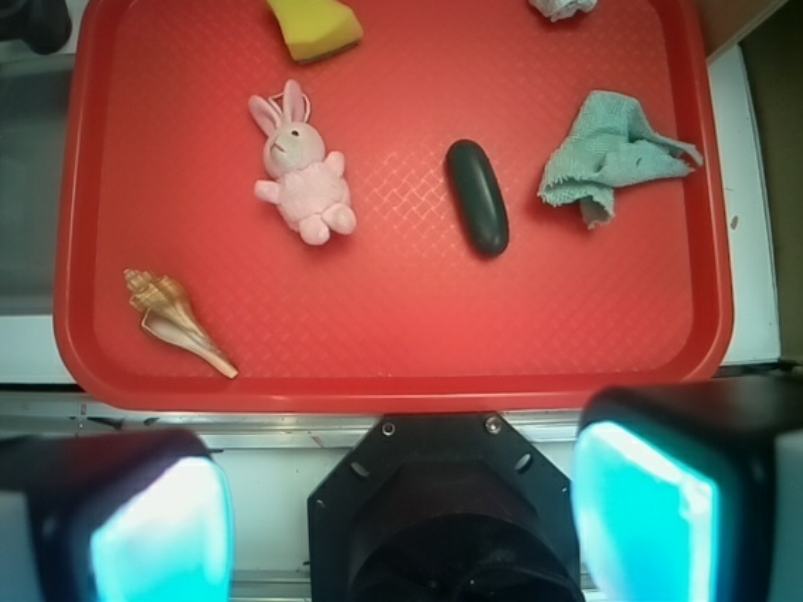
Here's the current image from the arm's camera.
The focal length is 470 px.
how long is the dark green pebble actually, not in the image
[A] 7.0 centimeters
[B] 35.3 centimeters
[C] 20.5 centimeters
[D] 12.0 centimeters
[A]

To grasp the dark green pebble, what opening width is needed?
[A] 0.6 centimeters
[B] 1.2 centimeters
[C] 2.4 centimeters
[C]

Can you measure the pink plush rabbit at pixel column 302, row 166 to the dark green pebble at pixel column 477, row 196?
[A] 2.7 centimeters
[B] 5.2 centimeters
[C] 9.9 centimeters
[C]

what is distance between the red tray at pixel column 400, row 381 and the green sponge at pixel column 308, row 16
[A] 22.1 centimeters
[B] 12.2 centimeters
[A]

